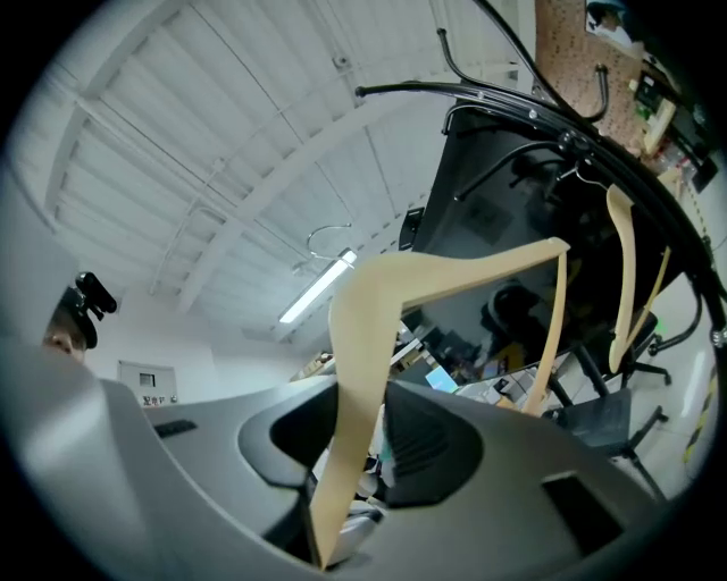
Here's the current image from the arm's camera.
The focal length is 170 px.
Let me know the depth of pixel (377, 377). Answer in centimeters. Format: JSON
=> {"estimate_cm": 9.6}
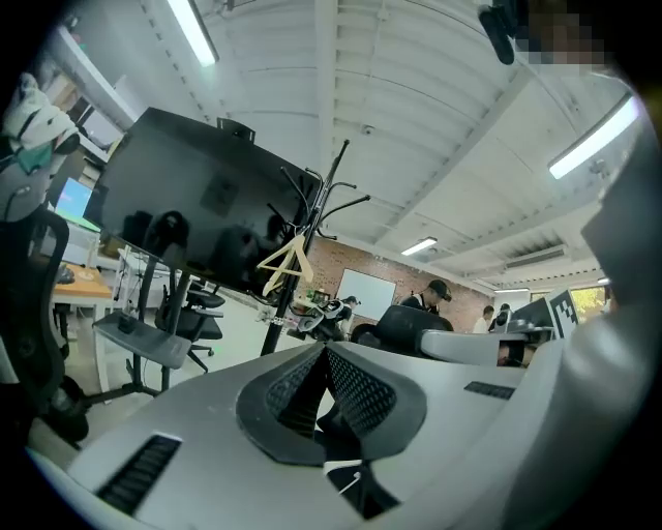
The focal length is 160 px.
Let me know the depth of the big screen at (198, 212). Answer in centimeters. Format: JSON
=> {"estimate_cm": 54.5}
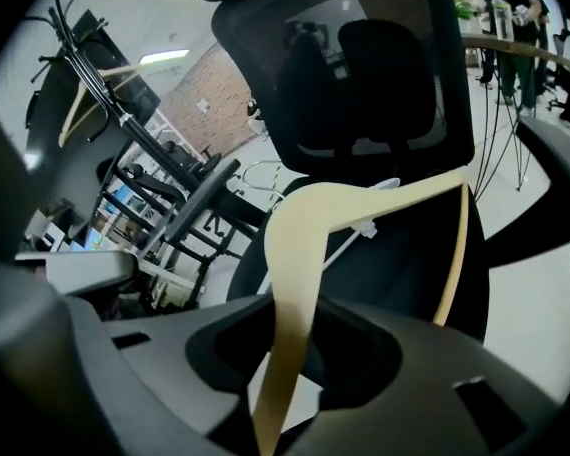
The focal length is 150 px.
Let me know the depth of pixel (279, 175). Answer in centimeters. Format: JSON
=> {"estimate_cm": 162.2}
